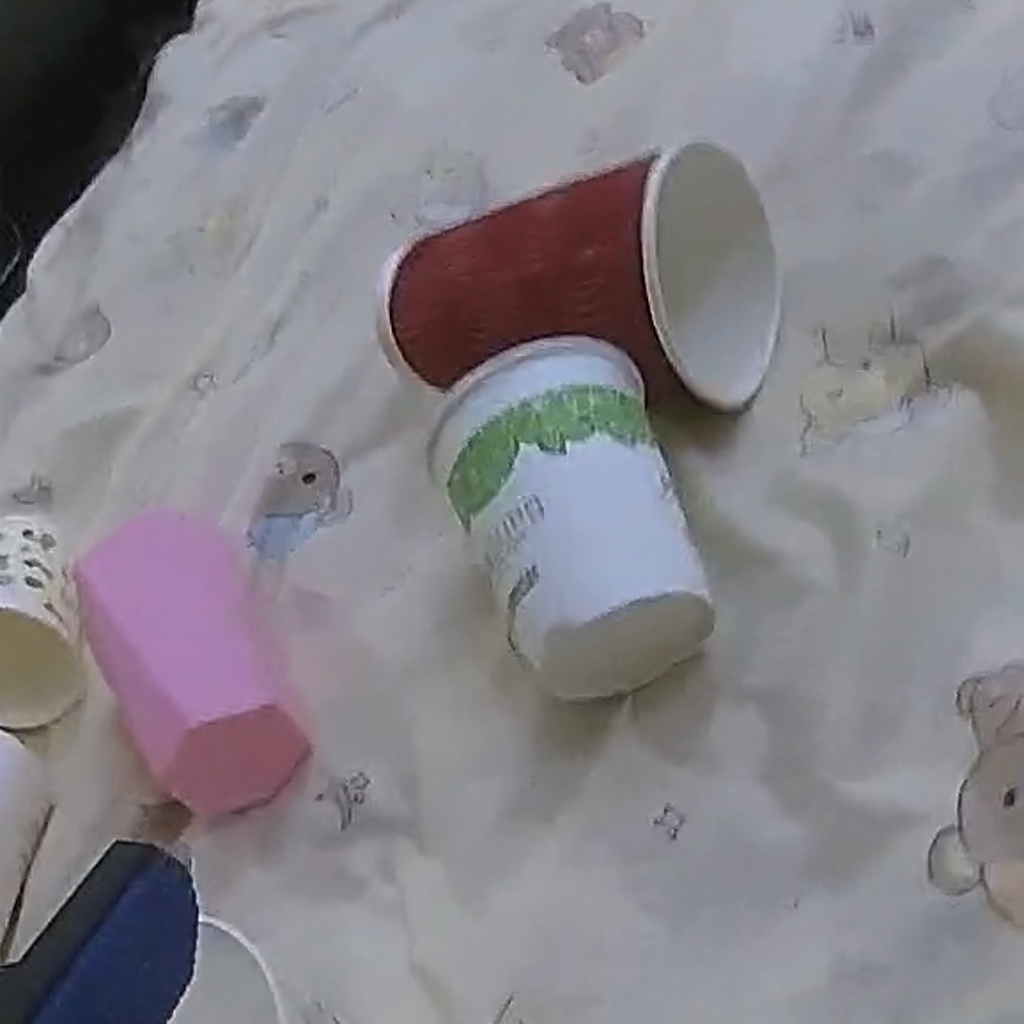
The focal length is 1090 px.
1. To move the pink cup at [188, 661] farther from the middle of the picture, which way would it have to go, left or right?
Left.
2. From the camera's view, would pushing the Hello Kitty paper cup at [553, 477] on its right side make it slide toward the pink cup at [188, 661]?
Yes.
